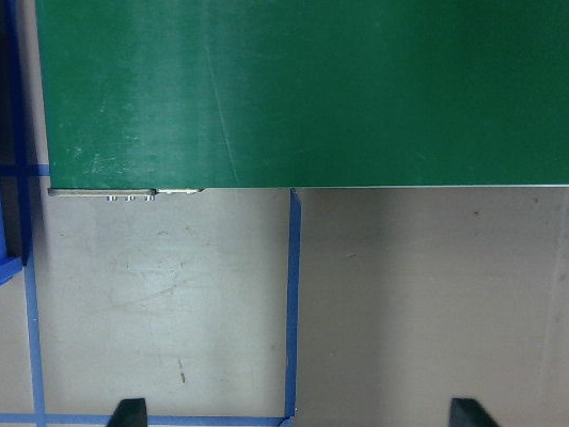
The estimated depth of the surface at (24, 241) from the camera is 431 mm.
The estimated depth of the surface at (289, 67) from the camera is 352 mm.
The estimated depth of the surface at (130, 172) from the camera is 357 mm.
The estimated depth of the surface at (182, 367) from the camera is 457 mm.
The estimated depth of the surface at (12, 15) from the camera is 402 mm.
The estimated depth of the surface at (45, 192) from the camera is 426 mm.
